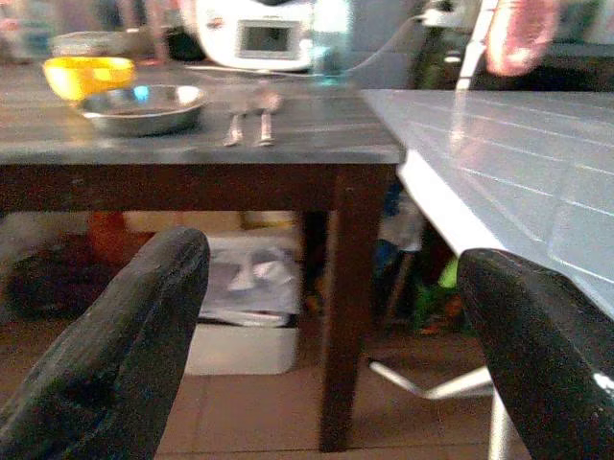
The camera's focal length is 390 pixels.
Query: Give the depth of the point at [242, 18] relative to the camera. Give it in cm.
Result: In this image, the depth of the point at [242, 18] is roughly 77.1 centimetres.
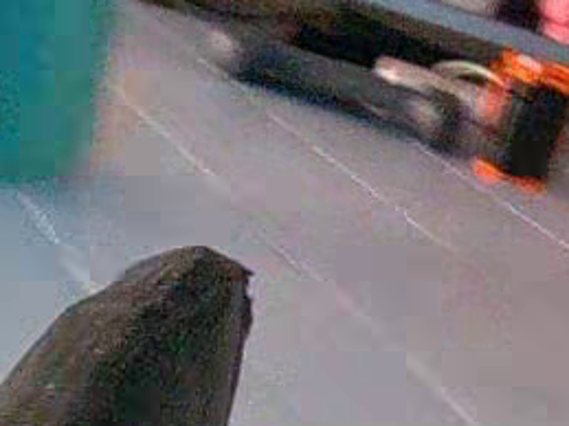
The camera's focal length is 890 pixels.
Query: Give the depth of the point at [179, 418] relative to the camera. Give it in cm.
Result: In this image, the depth of the point at [179, 418] is roughly 8.2 centimetres.
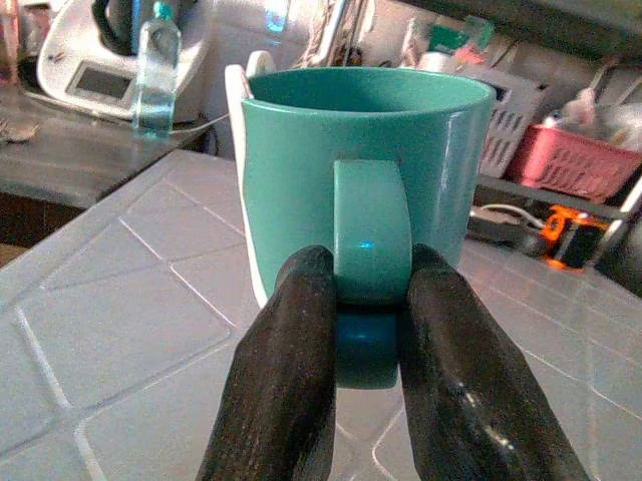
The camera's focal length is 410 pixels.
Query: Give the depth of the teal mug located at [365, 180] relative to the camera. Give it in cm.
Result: In this image, the depth of the teal mug located at [365, 180] is roughly 9.0 centimetres.
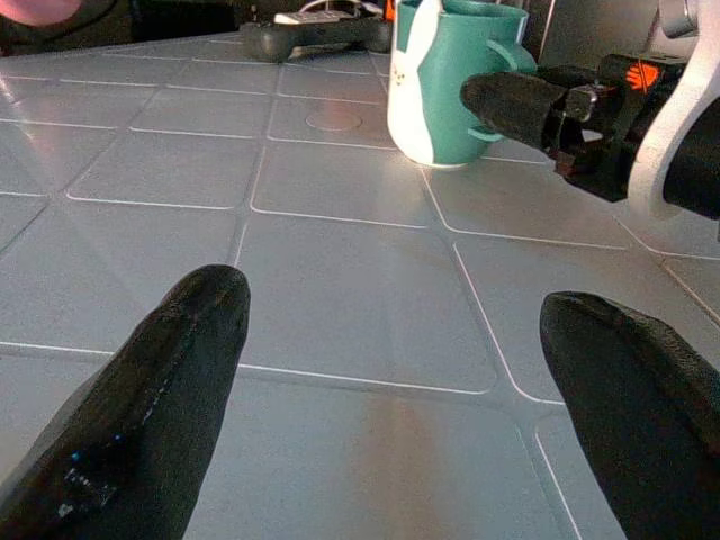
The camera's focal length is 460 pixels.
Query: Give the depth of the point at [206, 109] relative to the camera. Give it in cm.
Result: In this image, the depth of the point at [206, 109] is roughly 37.9 centimetres.
